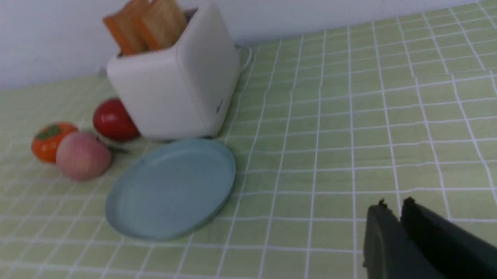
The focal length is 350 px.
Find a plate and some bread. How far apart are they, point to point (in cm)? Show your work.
Plate: pixel (169, 193), depth ~ 49.7 cm
Bread: pixel (118, 21), depth ~ 46.3 cm
Offset in the image plane ~ 23.7 cm
Depth offset = 49.7 - 46.3 = 3.4 cm
Total distance = sqrt(offset in the image plane**2 + depth offset**2) = sqrt(23.7**2 + 3.4**2) = 23.9 cm
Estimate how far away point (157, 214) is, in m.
0.471
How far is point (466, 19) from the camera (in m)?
0.632
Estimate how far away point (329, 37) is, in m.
0.729
